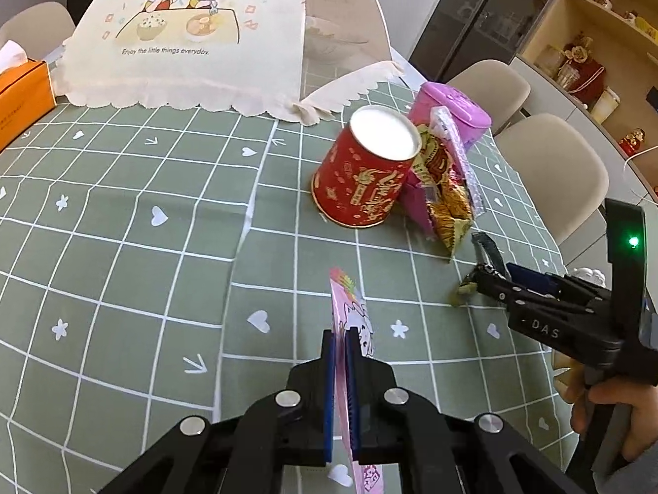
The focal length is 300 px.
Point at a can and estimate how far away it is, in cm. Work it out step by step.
Pixel: (357, 182)
Opposite edges: (332, 147), (400, 186)
Span in pixels = sqrt((400 - 332)^2 + (186 - 147)^2) = 78 px
Physical span: about 5.6 cm
Distance from the camera = focal length * physical span / span in pixels = 300 * 5.6 / 78 = 21.5 cm
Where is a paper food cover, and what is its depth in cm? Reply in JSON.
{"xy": [185, 30], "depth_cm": 23.9}
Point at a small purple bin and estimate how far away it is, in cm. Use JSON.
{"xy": [472, 119], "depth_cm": 27.2}
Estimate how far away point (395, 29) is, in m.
1.494
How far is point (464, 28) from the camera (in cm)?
115.5
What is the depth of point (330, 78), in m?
0.408
